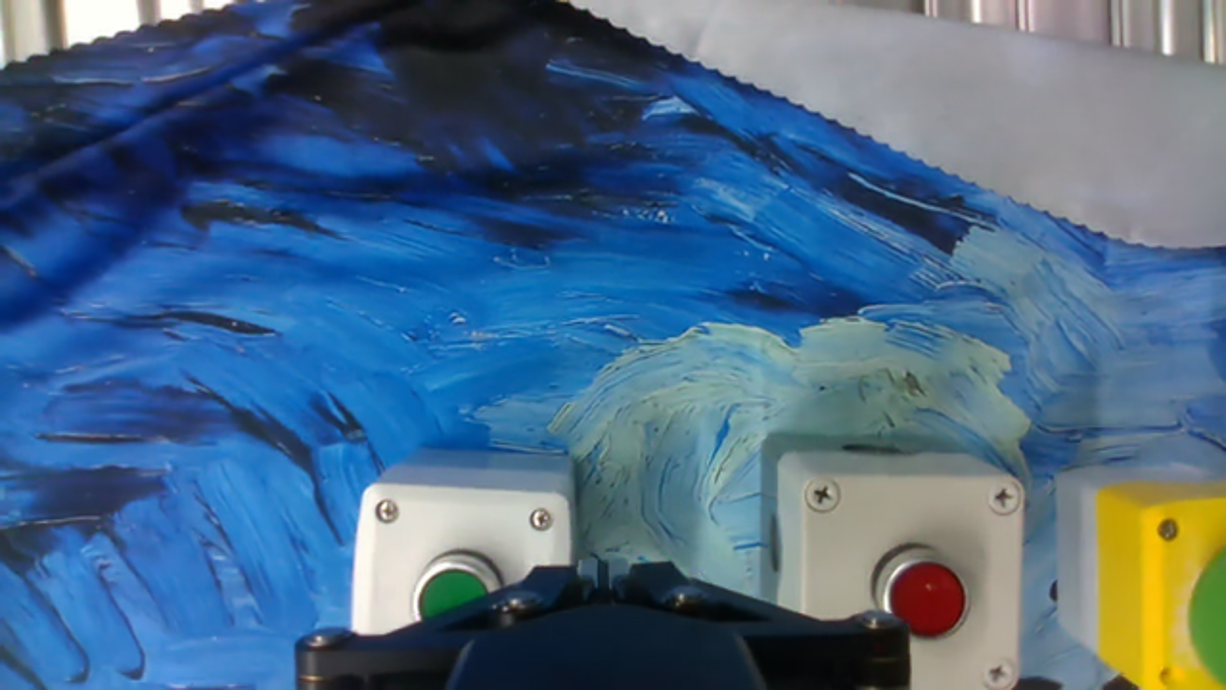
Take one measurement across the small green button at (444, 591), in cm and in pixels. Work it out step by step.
True size ≈ 2.1 cm
Opposite edges: (419, 602), (477, 577)
Size in the image = √((477 - 419)² + (602 - 577)²) = 63 px
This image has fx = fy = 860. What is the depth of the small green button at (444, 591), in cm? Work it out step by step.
Depth = focal length · true size / size in the image = 860 · 2.1 / 63 = 28.7 cm
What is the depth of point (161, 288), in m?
0.362
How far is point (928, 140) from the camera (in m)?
0.360
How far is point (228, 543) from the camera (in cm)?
36.9
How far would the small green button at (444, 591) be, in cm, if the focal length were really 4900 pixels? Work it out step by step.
Depth = focal length · true size / size in the image = 4900 · 2.1 / 63 = 163.3 cm
